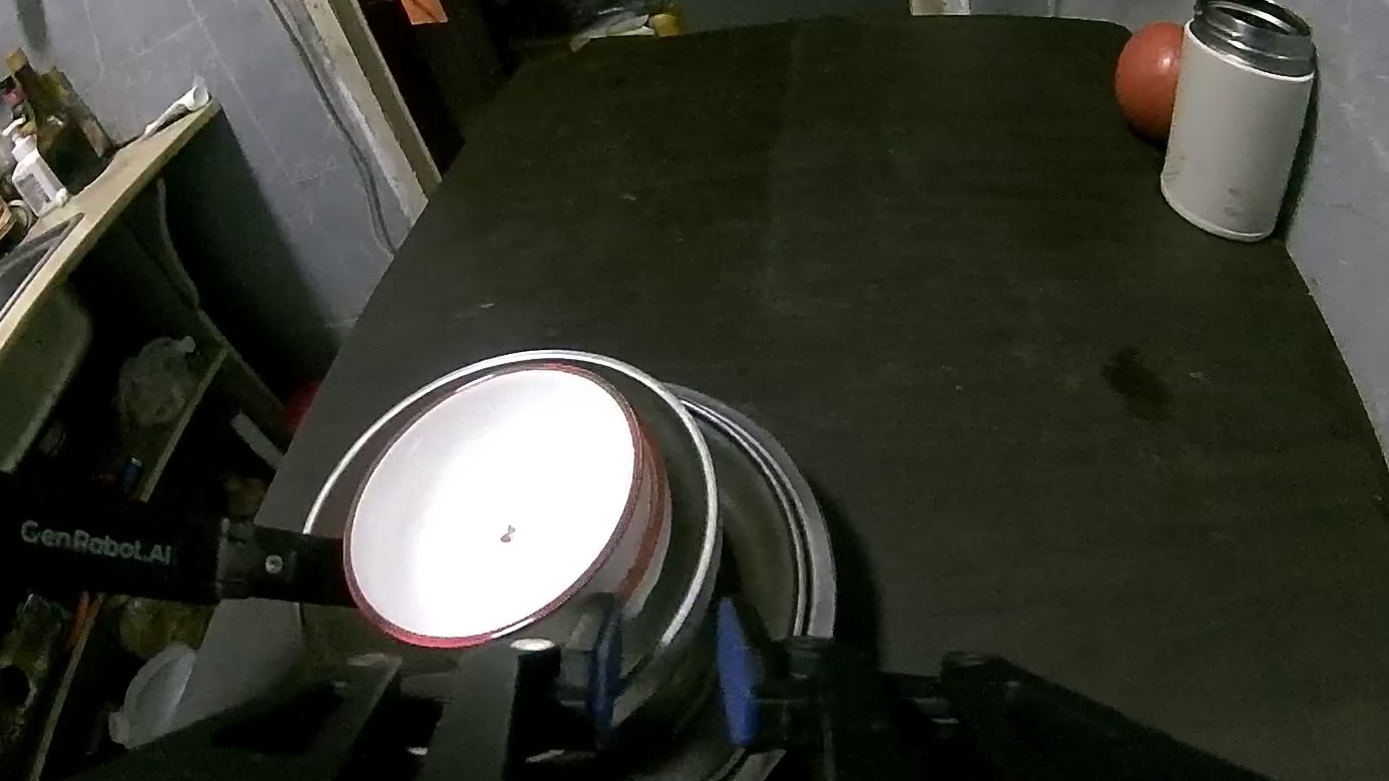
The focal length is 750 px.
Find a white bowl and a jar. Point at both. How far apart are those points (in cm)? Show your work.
White bowl: pixel (499, 504), depth ≈ 17.5 cm
Jar: pixel (1241, 113), depth ≈ 23.9 cm
Difference in the image plane ≈ 33.8 cm
Depth difference = 23.9 - 17.5 = 6.4 cm
Straight-line distance = √(difference in the image plane² + depth difference²) = √(33.8² + 6.4²) = 34.4 cm
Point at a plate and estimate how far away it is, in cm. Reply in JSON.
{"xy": [795, 539], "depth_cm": 19.4}
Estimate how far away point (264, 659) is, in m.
0.266
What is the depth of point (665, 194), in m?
0.394
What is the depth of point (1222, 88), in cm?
24.0
